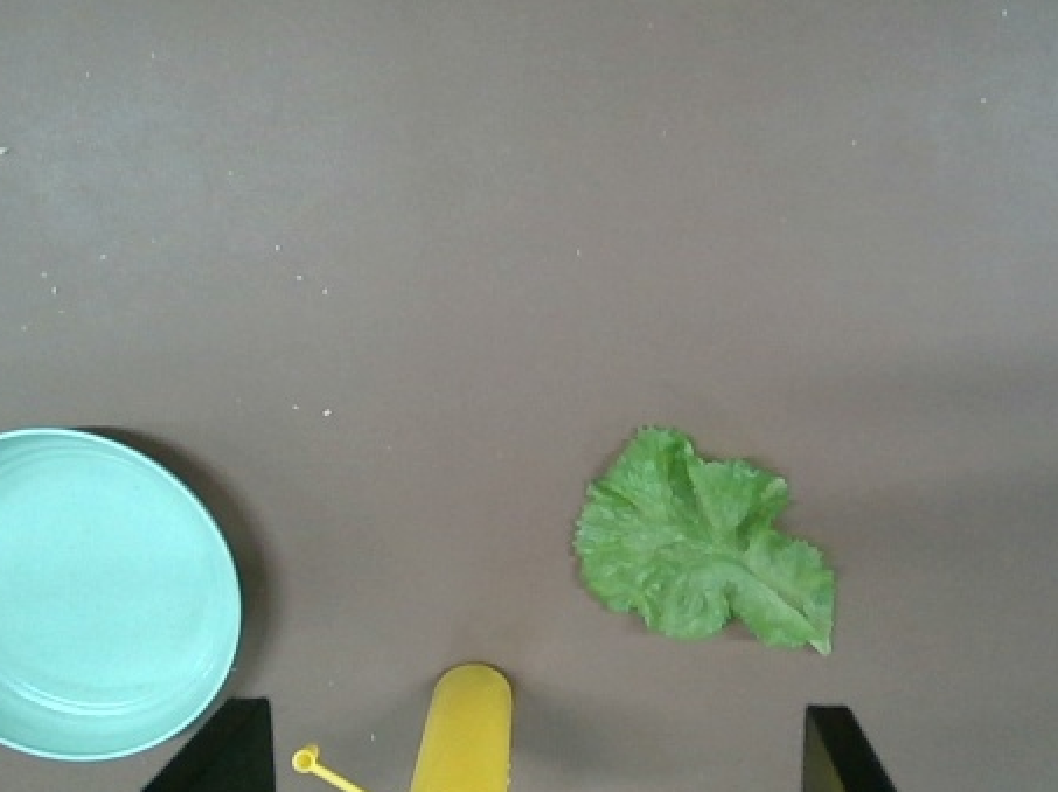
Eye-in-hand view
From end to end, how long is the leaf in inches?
6.2
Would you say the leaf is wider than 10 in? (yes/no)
no
